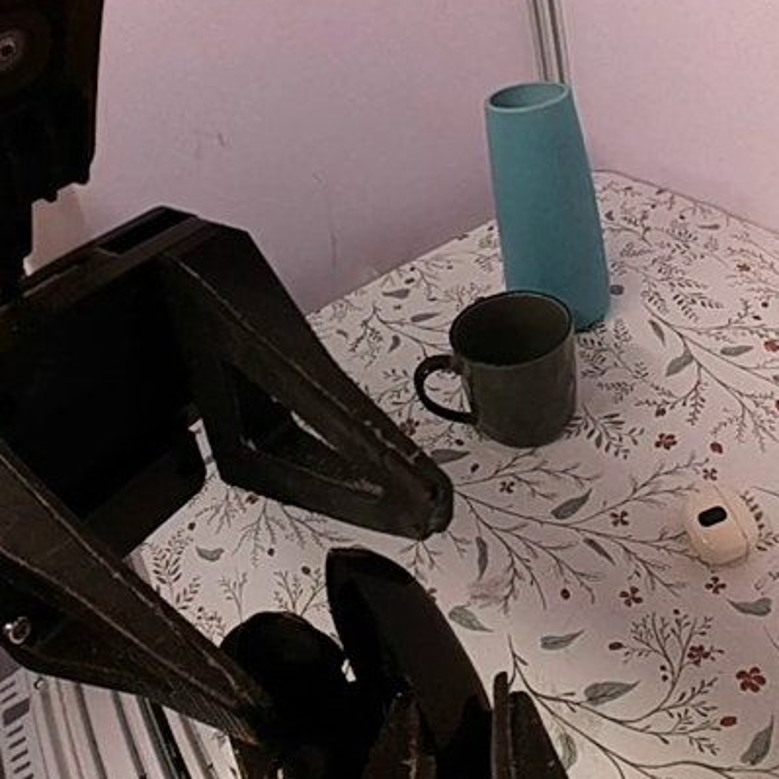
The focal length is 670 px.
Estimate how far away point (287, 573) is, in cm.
45.7
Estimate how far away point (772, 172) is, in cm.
63.8
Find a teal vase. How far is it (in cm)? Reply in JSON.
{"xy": [541, 172], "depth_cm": 50.3}
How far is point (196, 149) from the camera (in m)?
0.63
